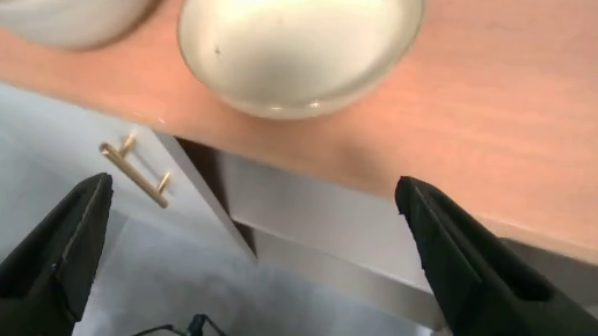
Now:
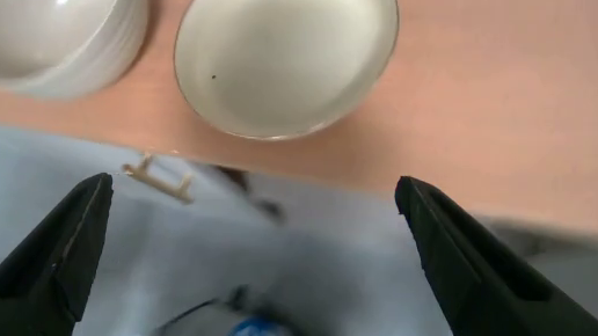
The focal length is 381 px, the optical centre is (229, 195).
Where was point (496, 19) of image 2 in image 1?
[512, 38]
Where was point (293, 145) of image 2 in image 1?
[290, 129]
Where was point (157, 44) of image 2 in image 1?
[163, 15]
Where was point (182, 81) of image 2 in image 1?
[184, 44]
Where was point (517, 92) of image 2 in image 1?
[530, 107]
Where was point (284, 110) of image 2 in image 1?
[285, 95]
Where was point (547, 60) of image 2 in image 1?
[562, 82]
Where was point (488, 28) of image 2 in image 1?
[504, 45]
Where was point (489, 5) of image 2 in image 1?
[506, 25]
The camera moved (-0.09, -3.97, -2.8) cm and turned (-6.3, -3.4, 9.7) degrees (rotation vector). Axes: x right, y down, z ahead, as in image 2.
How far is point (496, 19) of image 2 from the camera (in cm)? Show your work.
Same point in image 1: (512, 38)
Lens distortion: small
Without the rotation = (512, 38) rotated by (6.3, 3.4, -9.7) degrees = (530, -76)
Disparity in y = -76 - 19 = -95 px
Pixels from centre = -76 - 195 = -271 px
Depth = (focal length * move down - pixels from centre * move ahead) / disparity = (381 * (-3.97) - (-271) * (-2.8)) / (-95) = (-1512.57 - 758.8) / (-95) = -2271.37 / (-95) = 23.9 cm
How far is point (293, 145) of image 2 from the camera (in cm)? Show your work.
Same point in image 1: (290, 129)
Lens distortion: small
Without the rotation = (290, 129) rotated by (6.3, 3.4, -9.7) degrees = (299, 72)
Disparity in y = 72 - 145 = -73 px
Pixels from centre = 72 - 195 = -123 px
Depth = (focal length * move down - pixels from centre * move ahead) / disparity = (381 * (-3.97) - (-123) * (-2.8)) / (-73) = (-1512.57 - 344.4) / (-73) = -1856.97 / (-73) = 25.4 cm
